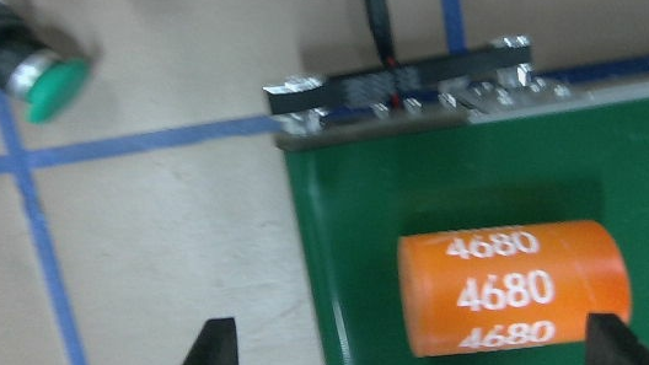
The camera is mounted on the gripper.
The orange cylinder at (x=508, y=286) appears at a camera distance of 215 millimetres.
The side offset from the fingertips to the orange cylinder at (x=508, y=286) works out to 42 millimetres to the right.
